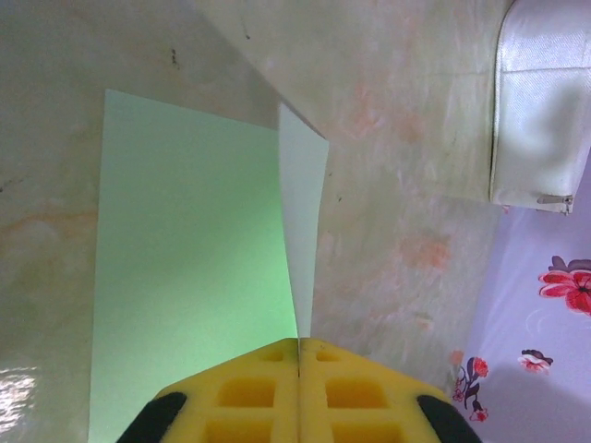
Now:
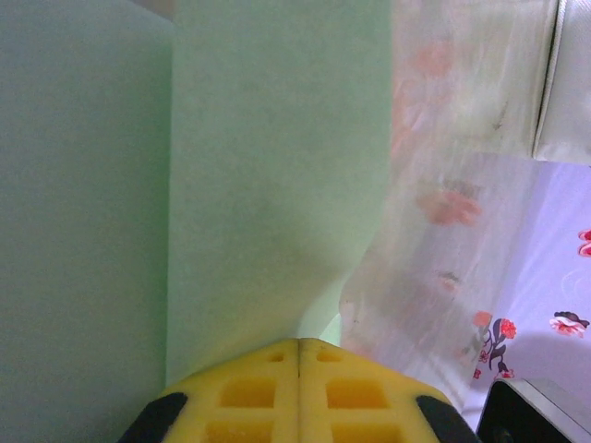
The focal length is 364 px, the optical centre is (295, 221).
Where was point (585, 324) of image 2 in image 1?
[550, 361]
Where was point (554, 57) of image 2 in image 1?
[498, 116]
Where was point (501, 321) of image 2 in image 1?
[474, 360]
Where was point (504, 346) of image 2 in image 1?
[478, 384]
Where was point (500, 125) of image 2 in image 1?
[452, 153]
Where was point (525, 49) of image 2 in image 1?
[470, 100]
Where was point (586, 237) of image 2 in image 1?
[545, 280]
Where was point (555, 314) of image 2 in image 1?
[522, 352]
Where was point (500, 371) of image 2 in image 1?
[475, 410]
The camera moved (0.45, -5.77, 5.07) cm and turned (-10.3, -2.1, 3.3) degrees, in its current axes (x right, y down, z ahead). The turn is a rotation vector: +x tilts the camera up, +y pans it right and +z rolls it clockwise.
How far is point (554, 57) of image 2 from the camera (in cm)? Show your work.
Same point in image 1: (498, 116)
Lens distortion: small
Corrected for the turn = (498, 116) rotated by (10.3, 2.1, -3.3) degrees = (523, 23)
Parallax in y = 23 - 57 = -34 px
Pixels from centre = 23 - 221 = -198 px
Depth = (focal length · move down - pixels from centre · move ahead) / parallax = (364 · (-5.77) - (-198) · 5.07) / (-34) = (-2100.28 - (-1003.86)) / (-34) = -1096.42 / (-34) = 32.2 cm
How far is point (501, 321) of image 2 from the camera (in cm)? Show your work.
Same point in image 1: (474, 360)
Lens distortion: small
Corrected for the turn = (474, 360) rotated by (10.3, 2.1, -3.3) degrees = (487, 281)
Parallax in y = 281 - 321 = -40 px
Pixels from centre = 281 - 221 = 60 px
Depth = (focal length · move down - pixels from centre · move ahead) / parallax = (364 · (-5.77) - 60 · 5.07) / (-40) = (-2100.28 - 304.2) / (-40) = -2404.48 / (-40) = 60.1 cm
